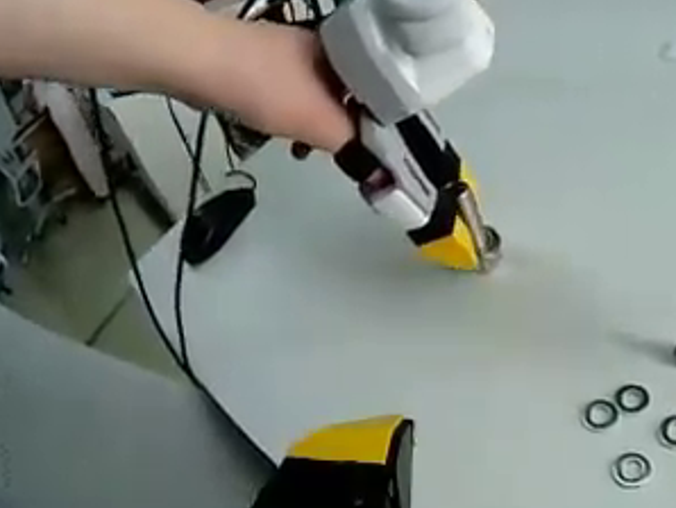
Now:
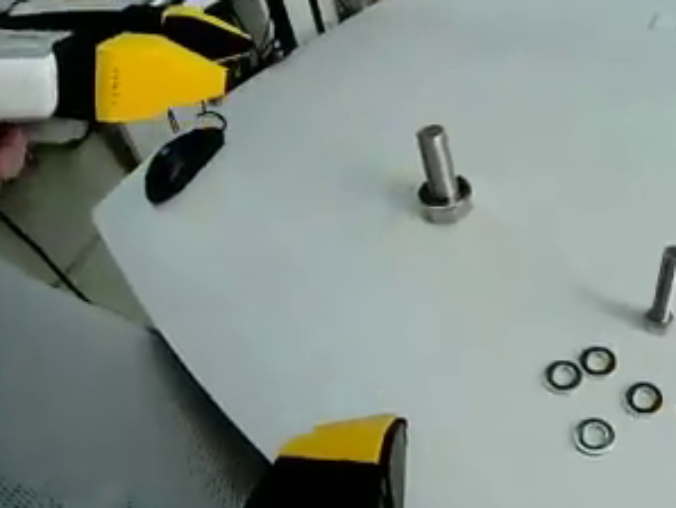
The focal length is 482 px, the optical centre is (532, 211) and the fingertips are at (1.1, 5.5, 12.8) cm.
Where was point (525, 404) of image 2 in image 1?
[561, 443]
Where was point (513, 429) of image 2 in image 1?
[553, 468]
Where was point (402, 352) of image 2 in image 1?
[442, 401]
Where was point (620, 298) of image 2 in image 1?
[649, 336]
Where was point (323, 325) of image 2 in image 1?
[365, 379]
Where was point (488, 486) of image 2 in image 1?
out of view
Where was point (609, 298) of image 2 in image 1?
[638, 337]
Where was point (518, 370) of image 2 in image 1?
[553, 411]
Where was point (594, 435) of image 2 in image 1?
[631, 468]
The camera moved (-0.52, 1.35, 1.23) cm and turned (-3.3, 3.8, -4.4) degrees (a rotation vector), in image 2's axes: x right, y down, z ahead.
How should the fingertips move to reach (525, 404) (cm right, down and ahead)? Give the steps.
Same point in image 1: (561, 443)
Lens distortion: too large to triangulate
Estimated depth ≈ 23.2 cm
Right of the camera ≈ -0.4 cm
Down from the camera ≈ 9.9 cm
Offset = (right, down, depth) − fingertips = (-0.4, 9.9, 23.2) − (1.1, 5.5, 12.8) = (-1.5, 4.4, 10.4) cm
Between the fingers? no
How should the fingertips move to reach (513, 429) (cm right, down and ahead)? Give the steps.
Same point in image 1: (553, 468)
Lens distortion: too large to triangulate
Estimated depth ≈ 22.2 cm
Right of the camera ≈ -0.9 cm
Down from the camera ≈ 10.9 cm
Offset = (right, down, depth) − fingertips = (-0.9, 10.9, 22.2) − (1.1, 5.5, 12.8) = (-2.0, 5.4, 9.4) cm
Between the fingers? no
